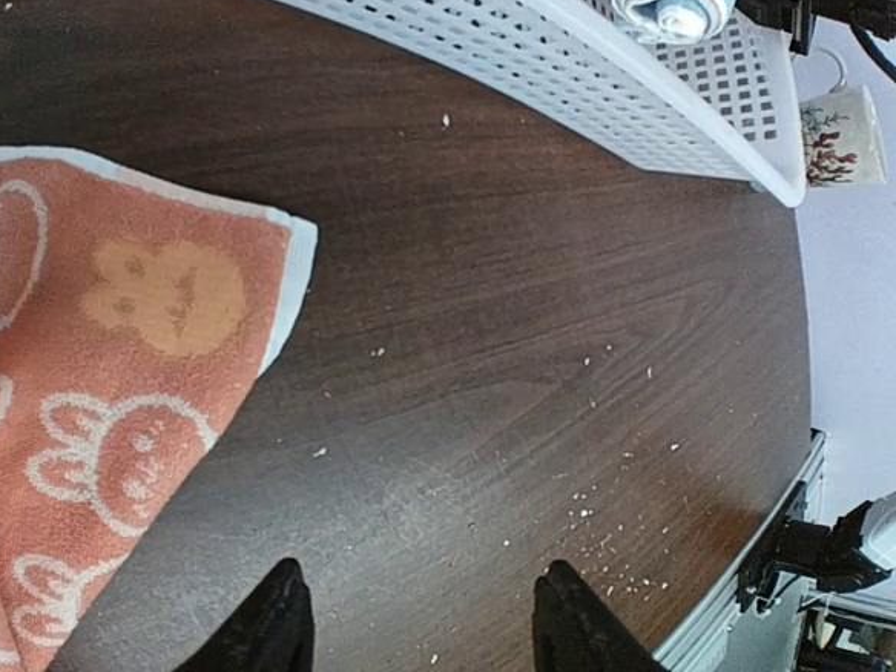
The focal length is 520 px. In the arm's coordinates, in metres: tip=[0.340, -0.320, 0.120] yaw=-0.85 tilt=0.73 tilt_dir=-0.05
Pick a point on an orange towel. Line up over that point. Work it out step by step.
Orange towel: pixel (103, 307)
Going straight down, the gripper lands at: (269, 473)
Gap right in the image ≈ -0.062 m
Gap up in the image ≈ 0.060 m
Image right, in the arm's axes = (cos(yaw), sin(yaw)) = (cos(-0.85), sin(-0.85)) = (0.660, -0.751)
Image up, in the arm's axes = (-sin(yaw), cos(yaw)) = (0.751, 0.660)
Move = gap right × image right + gap up × image up = -0.062 × (0.660, -0.751) + 0.060 × (0.751, 0.660) = (0.004, 0.086) m
Goal = tip + move = (0.340, -0.320) + (0.004, 0.086) = (0.344, -0.234) m
Length of the move = √(0.004² + 0.086²) = 0.086 m
Lined up already (within 0.02 m)? 0.086 ≥ 0.02, so no
